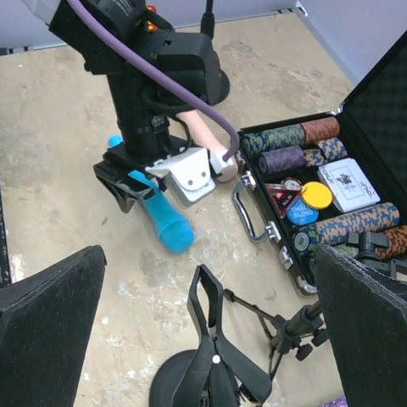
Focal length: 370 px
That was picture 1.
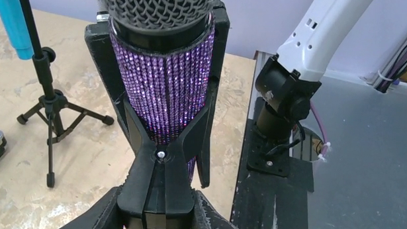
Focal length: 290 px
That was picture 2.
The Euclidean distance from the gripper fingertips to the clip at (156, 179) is 2 centimeters.
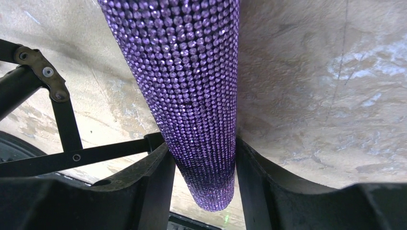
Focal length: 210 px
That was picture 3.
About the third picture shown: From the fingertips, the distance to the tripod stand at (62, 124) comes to 9 centimeters.
